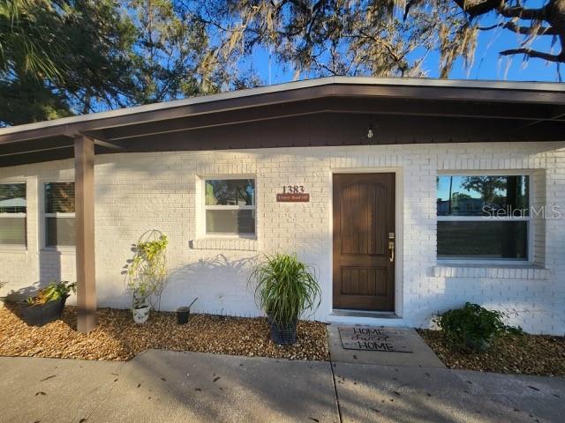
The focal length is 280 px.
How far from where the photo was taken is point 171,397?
2.52 m

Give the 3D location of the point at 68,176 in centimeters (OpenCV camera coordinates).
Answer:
(-381, -62, 490)

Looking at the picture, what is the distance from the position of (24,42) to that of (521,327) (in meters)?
7.52

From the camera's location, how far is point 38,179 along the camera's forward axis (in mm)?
5020

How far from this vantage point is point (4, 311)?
15.3 ft

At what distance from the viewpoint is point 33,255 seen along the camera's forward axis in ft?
16.5

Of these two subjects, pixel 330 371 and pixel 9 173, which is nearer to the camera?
pixel 330 371

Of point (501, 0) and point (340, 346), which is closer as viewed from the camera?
point (340, 346)

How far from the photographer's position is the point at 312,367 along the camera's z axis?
9.74 feet

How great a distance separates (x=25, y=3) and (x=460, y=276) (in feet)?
22.9

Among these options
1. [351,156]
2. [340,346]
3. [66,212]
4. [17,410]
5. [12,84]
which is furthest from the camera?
[12,84]

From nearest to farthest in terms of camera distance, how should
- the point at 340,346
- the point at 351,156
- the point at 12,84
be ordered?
the point at 340,346 → the point at 351,156 → the point at 12,84

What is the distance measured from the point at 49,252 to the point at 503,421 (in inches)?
261

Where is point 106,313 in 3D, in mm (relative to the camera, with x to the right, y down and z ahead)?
(-2864, 1658, 4480)

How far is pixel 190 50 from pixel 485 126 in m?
7.81

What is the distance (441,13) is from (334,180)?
5.68 meters

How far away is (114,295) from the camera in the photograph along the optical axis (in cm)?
470

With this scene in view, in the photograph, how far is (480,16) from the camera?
6.08m

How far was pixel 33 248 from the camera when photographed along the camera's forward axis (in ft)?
16.5

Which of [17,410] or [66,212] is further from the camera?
[66,212]

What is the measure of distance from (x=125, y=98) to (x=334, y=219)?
6.94 meters

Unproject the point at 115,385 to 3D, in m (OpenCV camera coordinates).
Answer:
(-1.63, 1.70, 2.68)

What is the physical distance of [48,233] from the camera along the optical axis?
5117 mm
